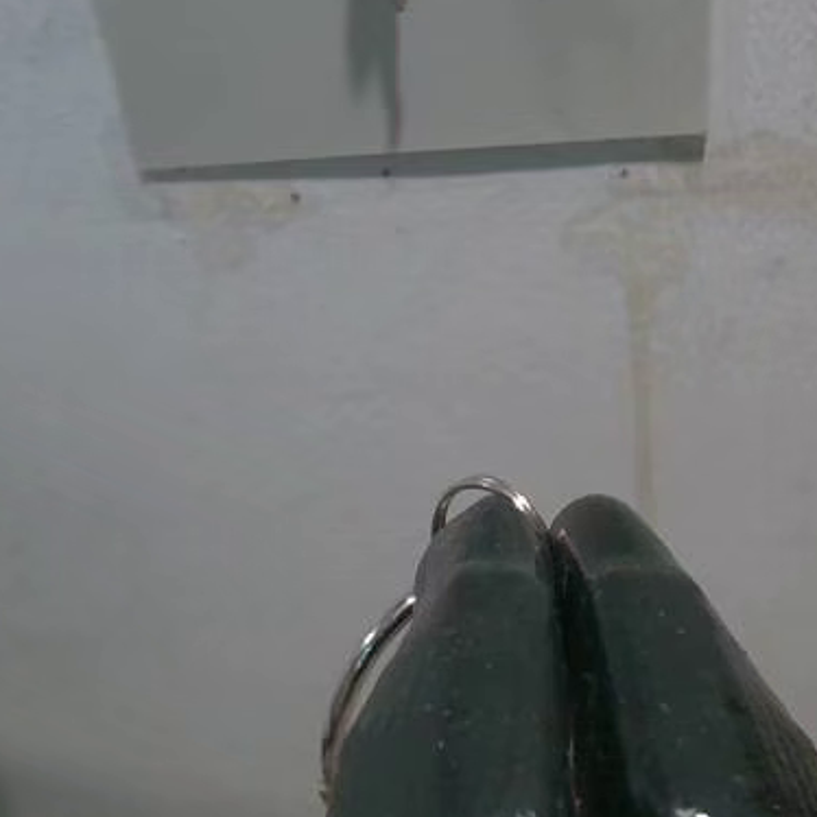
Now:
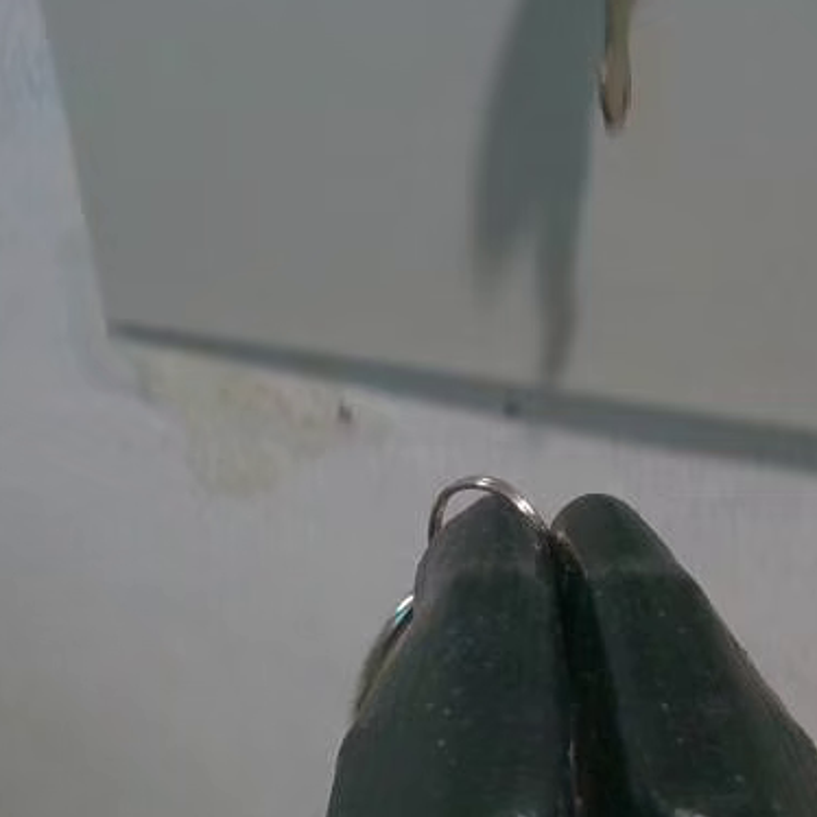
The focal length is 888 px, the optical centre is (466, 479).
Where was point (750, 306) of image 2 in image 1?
[487, 89]
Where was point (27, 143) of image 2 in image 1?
[81, 67]
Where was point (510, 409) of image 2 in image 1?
[385, 173]
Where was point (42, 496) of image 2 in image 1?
[89, 314]
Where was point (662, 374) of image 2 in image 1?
[455, 132]
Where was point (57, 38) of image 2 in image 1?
[105, 0]
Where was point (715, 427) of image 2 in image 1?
[483, 155]
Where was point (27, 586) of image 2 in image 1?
[75, 390]
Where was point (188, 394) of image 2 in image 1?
[196, 209]
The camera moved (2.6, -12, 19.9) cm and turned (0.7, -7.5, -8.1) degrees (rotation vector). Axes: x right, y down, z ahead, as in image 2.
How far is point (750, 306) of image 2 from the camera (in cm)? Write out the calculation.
Match in image 1: (487, 89)
Lens distortion: small
With the camera's turn undone = (487, 89) rotated by (-0.7, 7.5, 8.1) degrees = (658, 111)
Parallax in y = 111 - 306 = -195 px
Pixels from centre = 111 - 479 = -368 px
Depth = (focal length * move down - pixels from centre * move ahead) / parallax = (888 * (-12) - (-368) * 19.9) / (-195) = (-10656 - (-7323.2)) / (-195) = -3332.8 / (-195) = 17.1 cm
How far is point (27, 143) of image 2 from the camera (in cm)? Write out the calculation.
Match in image 1: (81, 67)
Lens distortion: small
With the camera's turn undone = (81, 67) rotated by (-0.7, 7.5, 8.1) degrees = (271, 57)
Parallax in x = 271 - 27 = 244 px
Pixels from centre = 271 - 466 = -195 px
Depth = (focal length * move right - pixels from centre * move ahead) / parallax = (888 * 2.6 - (-195) * 19.9) / 244 = (2308.8 - (-3880.5)) / 244 = 6189.3 / 244 = 25.4 cm
